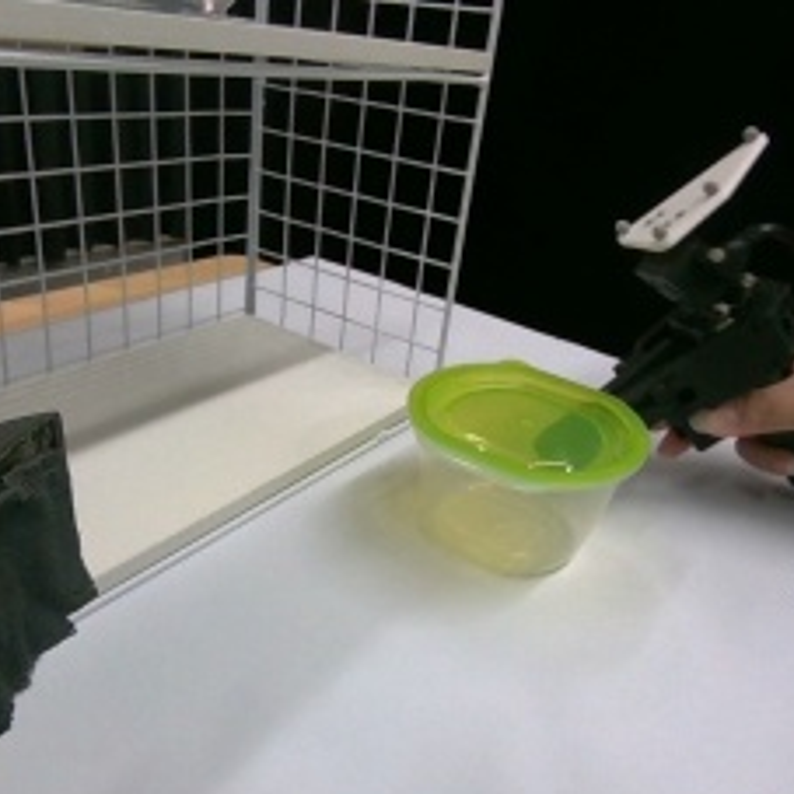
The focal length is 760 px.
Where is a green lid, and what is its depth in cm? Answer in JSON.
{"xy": [536, 428], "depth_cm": 37.0}
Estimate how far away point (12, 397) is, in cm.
38.7
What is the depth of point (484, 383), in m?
0.373
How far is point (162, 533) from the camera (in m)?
0.307
